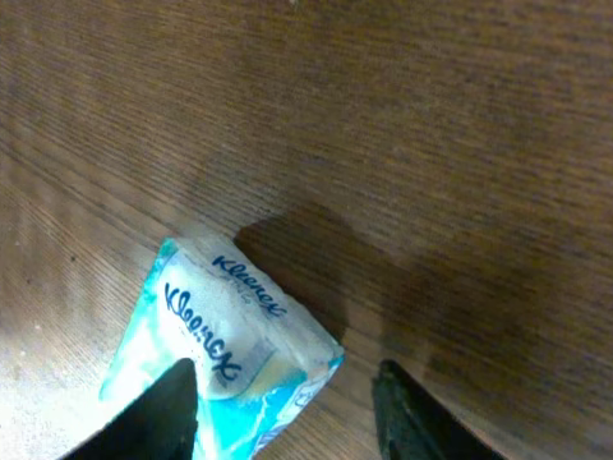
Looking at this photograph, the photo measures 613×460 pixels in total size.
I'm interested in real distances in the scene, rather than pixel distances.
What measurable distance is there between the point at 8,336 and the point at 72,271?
0.273ft

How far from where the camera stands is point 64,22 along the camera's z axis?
0.171m

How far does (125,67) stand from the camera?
15.3 cm

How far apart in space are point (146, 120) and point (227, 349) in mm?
95

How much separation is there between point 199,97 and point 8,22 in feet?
0.463

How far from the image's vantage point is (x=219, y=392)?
9.6cm

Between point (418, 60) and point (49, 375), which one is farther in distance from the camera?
point (49, 375)

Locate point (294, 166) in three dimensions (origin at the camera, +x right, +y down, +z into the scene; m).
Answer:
(-0.004, -0.018, 0.119)

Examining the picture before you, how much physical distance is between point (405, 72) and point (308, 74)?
0.090 feet

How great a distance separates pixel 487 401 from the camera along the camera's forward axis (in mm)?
98

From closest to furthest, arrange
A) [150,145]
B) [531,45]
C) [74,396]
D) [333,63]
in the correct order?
[531,45] < [333,63] < [150,145] < [74,396]

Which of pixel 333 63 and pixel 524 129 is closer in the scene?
pixel 524 129

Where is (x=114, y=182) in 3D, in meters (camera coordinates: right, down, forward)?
(-0.077, -0.019, 0.162)

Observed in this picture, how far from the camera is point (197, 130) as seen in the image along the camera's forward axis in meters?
0.137

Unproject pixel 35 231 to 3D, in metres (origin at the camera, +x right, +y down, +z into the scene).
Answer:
(-0.135, 0.001, 0.197)

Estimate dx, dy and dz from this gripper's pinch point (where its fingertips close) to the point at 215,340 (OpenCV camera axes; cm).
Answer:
(-1.7, -0.8, 0.5)

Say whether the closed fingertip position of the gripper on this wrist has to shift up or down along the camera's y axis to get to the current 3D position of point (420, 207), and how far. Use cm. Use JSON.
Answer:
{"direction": "up", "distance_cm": 4.0}

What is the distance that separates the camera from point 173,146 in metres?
0.143

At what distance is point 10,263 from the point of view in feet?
0.701

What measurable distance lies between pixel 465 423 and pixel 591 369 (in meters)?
0.030

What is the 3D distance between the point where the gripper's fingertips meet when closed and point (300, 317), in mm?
21

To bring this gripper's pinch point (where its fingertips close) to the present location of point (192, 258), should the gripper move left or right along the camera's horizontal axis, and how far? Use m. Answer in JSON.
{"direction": "left", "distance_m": 0.026}

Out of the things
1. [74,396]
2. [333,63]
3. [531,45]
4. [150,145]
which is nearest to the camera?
[531,45]

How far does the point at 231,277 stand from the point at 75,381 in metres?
0.134

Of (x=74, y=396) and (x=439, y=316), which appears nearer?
(x=439, y=316)

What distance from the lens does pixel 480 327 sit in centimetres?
9.7

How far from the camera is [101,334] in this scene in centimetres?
17.5
